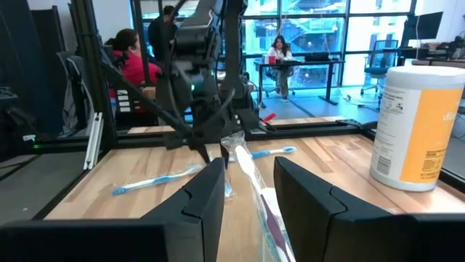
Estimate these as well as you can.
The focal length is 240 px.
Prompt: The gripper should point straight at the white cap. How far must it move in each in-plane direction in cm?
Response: 27.7 right; 0.2 up

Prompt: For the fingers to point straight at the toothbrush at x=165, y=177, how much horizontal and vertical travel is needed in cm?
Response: 14.8 left; 21.1 down

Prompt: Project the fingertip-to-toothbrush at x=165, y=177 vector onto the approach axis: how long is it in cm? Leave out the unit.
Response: 32.7

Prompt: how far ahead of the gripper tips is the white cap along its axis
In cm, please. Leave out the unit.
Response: 28.3

